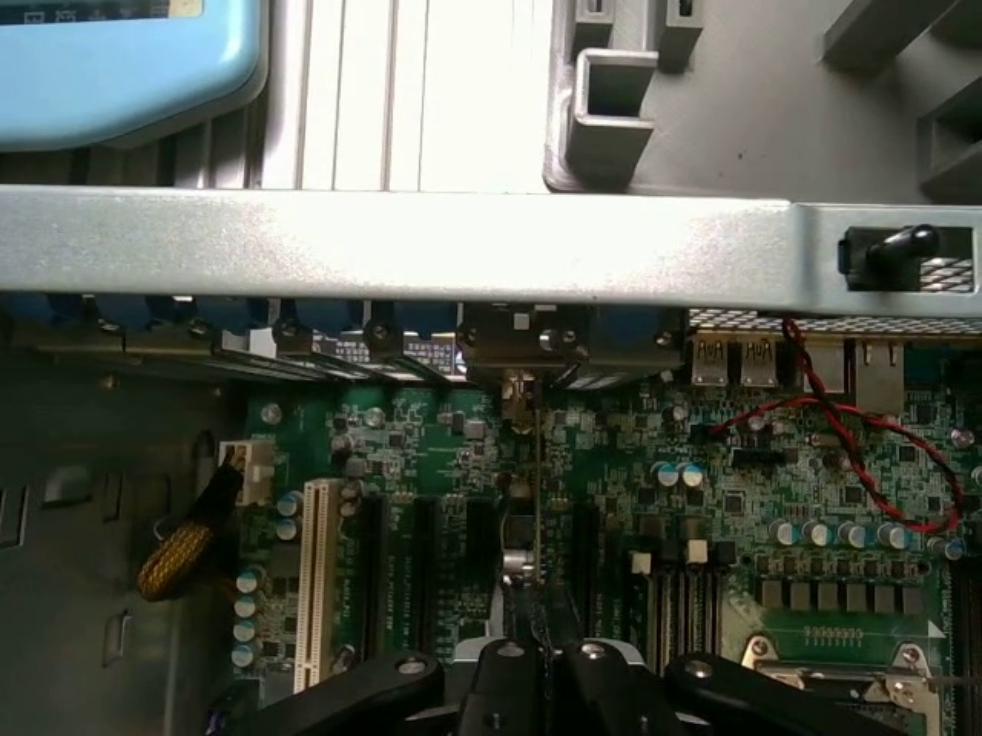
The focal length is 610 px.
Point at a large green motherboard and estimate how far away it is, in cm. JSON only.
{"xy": [686, 543], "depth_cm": 21.6}
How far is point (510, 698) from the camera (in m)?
0.090
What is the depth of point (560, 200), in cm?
9.0
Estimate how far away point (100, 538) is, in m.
0.170
